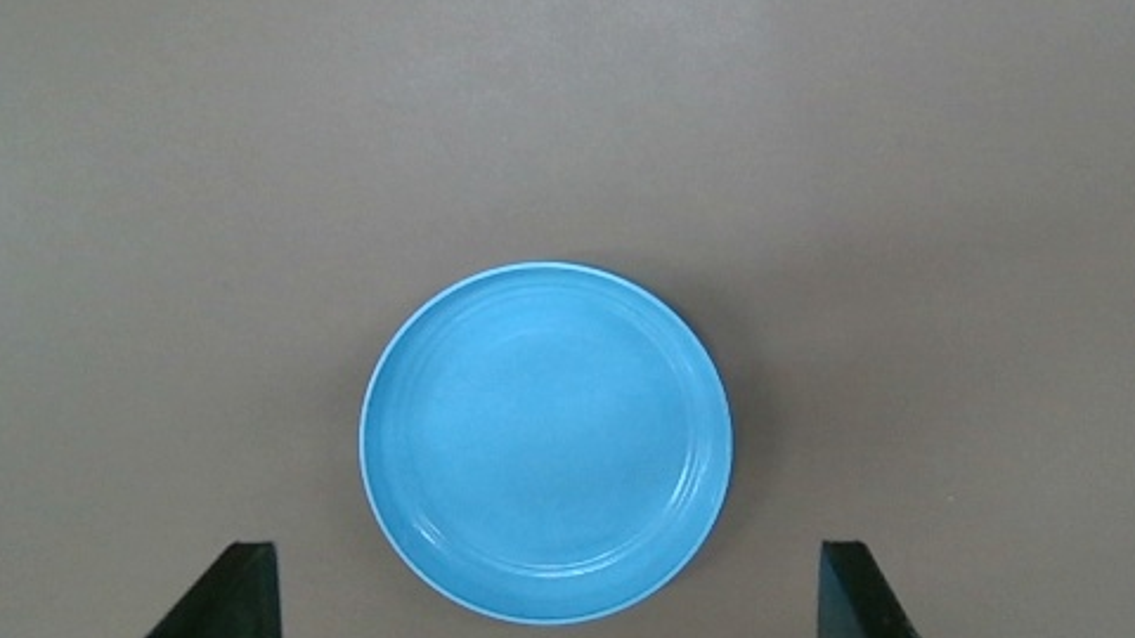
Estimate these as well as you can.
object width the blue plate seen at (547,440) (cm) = 19.9
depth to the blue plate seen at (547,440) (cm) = 50.5
